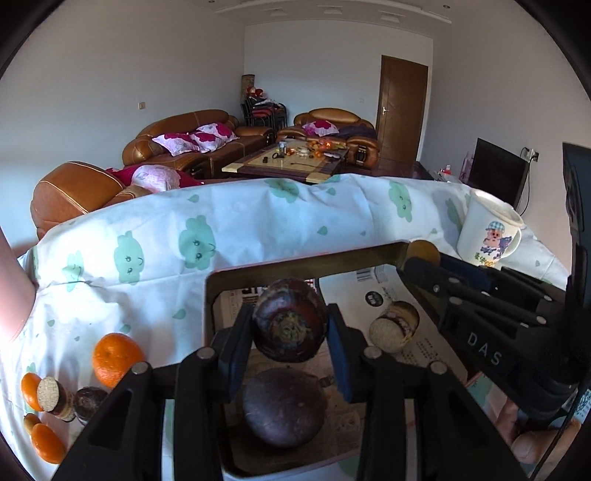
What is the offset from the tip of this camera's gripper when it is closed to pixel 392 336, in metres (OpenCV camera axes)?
(0.078, 0.027, 0.018)

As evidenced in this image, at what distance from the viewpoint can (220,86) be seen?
115.88 inches

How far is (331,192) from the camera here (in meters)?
0.28

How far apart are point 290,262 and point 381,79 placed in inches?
177.06

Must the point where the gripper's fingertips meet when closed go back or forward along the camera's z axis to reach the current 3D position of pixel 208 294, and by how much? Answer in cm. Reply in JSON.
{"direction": "forward", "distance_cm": 3.7}

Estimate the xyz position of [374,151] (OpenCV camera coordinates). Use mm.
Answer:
(1240, -1471, 2863)

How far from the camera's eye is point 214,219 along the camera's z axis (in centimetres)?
24.3

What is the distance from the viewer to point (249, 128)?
3.13m

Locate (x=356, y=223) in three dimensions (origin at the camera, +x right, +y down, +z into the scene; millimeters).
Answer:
(85, -37, 276)

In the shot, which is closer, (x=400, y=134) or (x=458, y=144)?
(x=458, y=144)

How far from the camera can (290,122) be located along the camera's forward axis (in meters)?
3.86

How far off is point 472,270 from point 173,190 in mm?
324

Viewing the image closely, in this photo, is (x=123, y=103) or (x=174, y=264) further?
(x=123, y=103)

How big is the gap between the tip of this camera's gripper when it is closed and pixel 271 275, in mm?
67

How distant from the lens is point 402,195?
300 mm

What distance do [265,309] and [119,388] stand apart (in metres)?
0.07

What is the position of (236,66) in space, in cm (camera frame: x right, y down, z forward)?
(-97.7, -351.0, 309.5)

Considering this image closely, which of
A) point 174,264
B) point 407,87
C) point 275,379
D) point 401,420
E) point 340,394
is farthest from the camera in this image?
point 407,87

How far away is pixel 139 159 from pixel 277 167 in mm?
1490

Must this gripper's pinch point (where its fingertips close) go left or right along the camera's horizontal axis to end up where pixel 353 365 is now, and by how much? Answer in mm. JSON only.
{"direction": "right", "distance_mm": 23}

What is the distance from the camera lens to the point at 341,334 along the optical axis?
0.286ft

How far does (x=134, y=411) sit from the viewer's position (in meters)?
0.04

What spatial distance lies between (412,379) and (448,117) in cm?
390.5

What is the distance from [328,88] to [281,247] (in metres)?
4.30

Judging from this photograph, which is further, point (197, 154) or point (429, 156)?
point (429, 156)

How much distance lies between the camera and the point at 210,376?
0.223ft

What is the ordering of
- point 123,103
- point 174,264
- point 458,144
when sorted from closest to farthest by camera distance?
point 174,264 < point 123,103 < point 458,144
